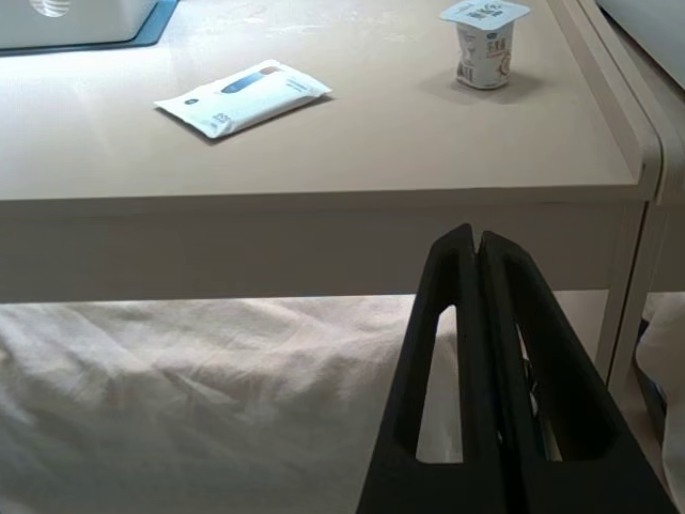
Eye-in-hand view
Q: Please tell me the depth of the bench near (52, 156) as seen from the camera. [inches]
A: It's about 22.4 in away.
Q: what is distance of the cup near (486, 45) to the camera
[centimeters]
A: Approximately 58.6 cm.
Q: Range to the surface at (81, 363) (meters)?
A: 0.846 m or so.
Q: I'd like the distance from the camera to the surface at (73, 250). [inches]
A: The surface at (73, 250) sits about 21.4 in away.
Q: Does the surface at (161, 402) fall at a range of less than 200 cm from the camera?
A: yes
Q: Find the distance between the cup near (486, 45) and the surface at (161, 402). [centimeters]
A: I'd say 53.4 cm.
